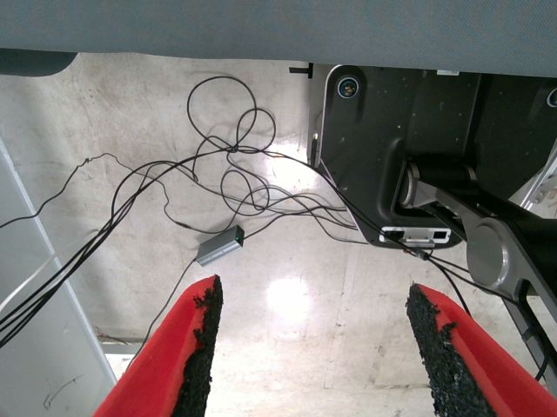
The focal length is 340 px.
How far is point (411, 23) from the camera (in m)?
0.194
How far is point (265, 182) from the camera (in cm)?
126.8
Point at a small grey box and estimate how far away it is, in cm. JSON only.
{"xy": [229, 241], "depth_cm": 132.9}
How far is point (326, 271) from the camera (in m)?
1.559
